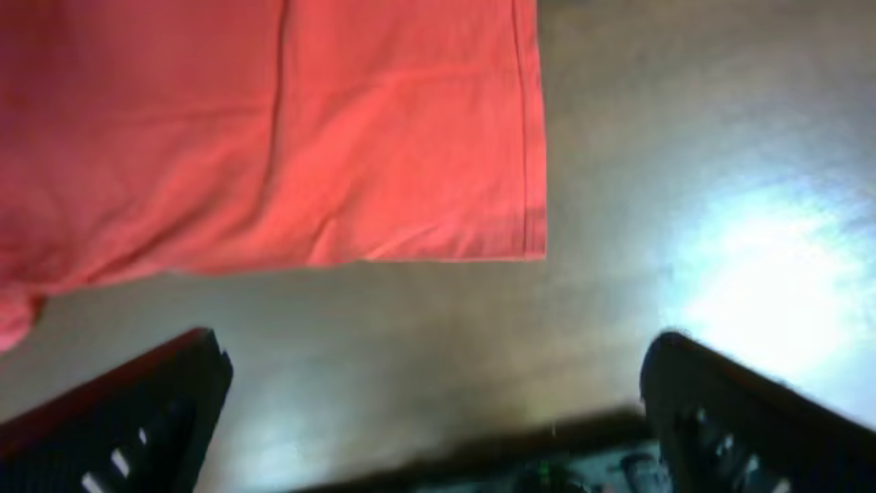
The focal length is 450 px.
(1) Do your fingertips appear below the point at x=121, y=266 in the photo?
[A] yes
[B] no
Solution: [A]
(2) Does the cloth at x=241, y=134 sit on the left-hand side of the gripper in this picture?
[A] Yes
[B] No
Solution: [A]
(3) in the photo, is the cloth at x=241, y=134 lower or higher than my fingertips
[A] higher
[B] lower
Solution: [A]
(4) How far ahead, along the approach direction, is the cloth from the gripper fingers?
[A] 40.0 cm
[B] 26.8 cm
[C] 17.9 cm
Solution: [B]
